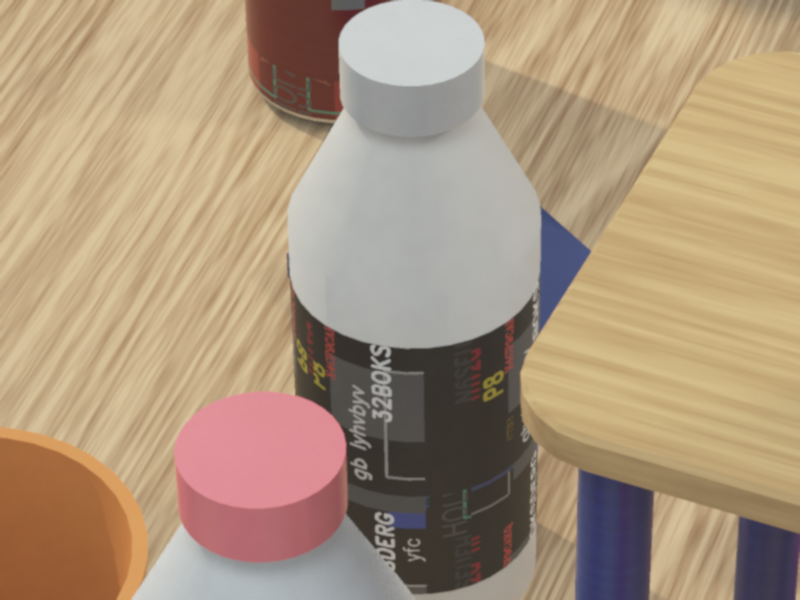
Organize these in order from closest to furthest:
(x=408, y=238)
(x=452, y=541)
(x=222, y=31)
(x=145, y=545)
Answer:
(x=145, y=545)
(x=408, y=238)
(x=452, y=541)
(x=222, y=31)

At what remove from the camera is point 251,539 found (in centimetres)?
60.3

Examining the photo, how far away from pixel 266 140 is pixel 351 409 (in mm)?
196

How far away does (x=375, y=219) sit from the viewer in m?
0.724

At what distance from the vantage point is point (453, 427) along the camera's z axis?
0.752 meters

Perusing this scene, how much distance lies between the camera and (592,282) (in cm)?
59.1

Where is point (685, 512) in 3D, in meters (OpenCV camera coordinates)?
(0.067, 0.050, 0.824)

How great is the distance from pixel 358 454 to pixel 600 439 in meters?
0.204

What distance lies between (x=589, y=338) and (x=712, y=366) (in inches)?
0.84

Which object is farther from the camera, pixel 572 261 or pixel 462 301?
pixel 572 261

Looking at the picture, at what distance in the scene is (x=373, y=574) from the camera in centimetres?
62.7

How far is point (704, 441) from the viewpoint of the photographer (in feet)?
1.839

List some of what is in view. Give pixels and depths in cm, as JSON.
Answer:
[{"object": "bottle", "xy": [422, 305], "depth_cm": 72.9}]

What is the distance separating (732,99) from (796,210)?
0.033 metres

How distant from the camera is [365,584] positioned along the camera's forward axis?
0.624m

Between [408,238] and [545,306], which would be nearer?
[408,238]

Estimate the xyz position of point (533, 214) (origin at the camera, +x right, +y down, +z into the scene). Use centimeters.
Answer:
(2.8, -1.8, 74.2)

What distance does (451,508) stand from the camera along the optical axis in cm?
76.8
